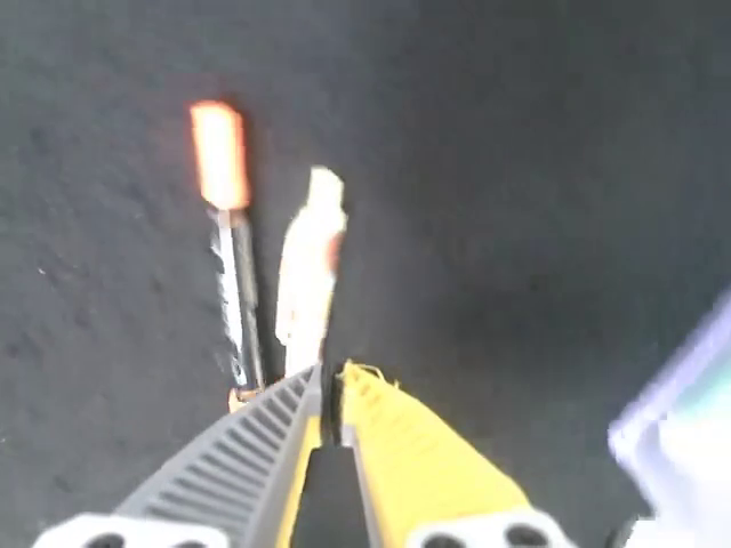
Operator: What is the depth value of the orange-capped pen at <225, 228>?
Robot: I'd estimate 6.1 in.
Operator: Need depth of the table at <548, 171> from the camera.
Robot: Roughly 5.8 in from the viewpoint.
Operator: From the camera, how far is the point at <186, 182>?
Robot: It's about 6.0 in away.
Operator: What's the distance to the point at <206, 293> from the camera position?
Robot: Depth: 6.8 in.
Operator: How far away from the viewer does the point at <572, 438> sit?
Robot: About 7.9 in.
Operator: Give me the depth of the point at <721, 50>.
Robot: I'd estimate 5.1 in.
